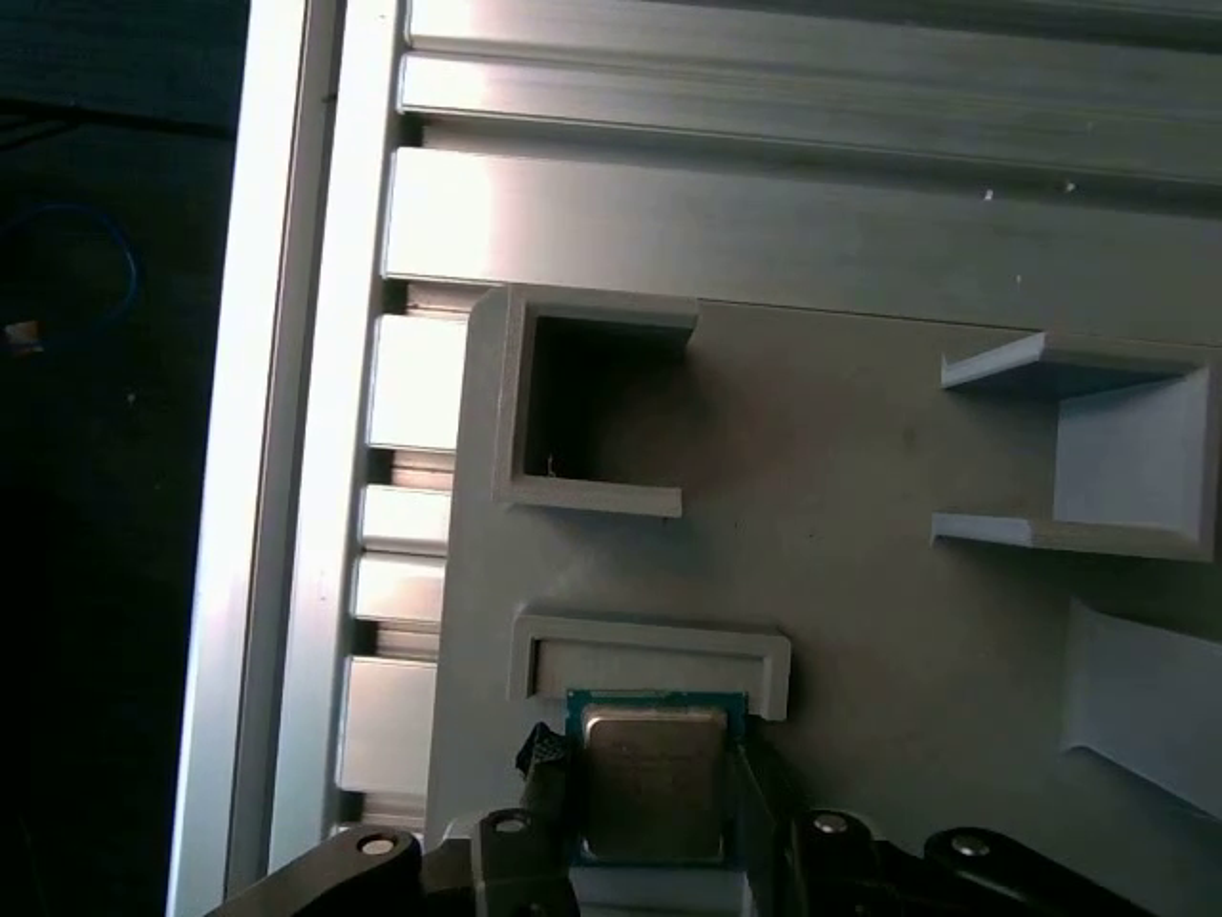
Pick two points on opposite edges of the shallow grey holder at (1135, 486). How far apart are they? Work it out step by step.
Actual span ≈ 3.8 cm
Opposite edges: (1071, 549), (1087, 337)
Apparent span = √((1087 - 1071)² + (549 - 337)²) = 213 px
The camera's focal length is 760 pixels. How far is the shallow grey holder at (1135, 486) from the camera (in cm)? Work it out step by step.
Distance from the camera = focal length × actual span / apparent span = 760 × 3.8 / 213 = 13.6 cm
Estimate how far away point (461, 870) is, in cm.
10.0
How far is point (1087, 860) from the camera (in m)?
0.168
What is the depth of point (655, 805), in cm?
14.9
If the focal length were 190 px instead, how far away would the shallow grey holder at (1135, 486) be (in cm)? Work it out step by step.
Distance from the camera = focal length × actual span / apparent span = 190 × 3.8 / 213 = 3.4 cm
